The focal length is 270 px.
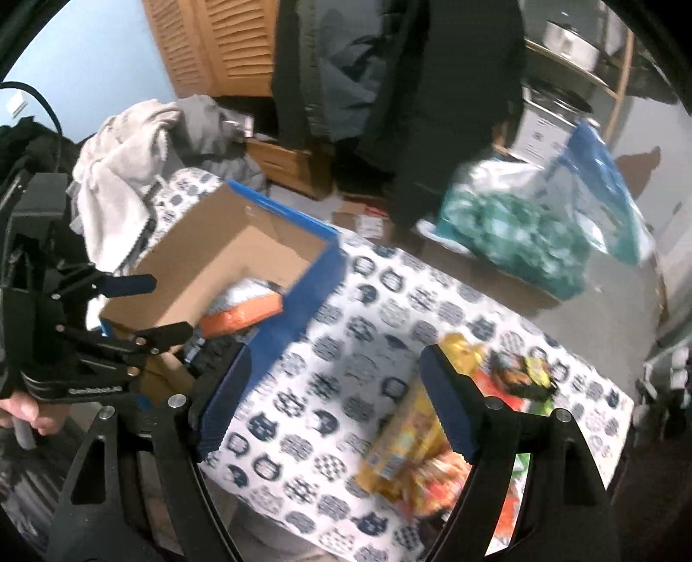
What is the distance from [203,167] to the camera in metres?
0.815

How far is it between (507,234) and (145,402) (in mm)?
557

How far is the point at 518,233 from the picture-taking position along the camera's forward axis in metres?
0.363

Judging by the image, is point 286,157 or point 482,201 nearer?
point 482,201

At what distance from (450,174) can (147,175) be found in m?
0.657

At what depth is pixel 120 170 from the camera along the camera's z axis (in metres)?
0.422

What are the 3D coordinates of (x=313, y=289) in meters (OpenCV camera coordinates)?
(-0.026, 0.012, 0.320)

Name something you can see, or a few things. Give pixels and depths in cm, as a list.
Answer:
- yellow packet (402, 441): 25.2 cm

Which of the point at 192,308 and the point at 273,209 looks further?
the point at 192,308

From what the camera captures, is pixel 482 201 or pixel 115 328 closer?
pixel 115 328

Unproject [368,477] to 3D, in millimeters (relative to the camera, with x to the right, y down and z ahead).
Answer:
(37, 225, 240)

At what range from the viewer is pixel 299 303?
0.306 meters

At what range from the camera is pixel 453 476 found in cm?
19.9

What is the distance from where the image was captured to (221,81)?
0.677 meters

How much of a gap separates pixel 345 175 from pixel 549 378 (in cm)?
85.5

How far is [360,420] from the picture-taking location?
0.303 m

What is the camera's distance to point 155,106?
1.777ft

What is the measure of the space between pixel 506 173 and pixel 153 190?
2.709ft
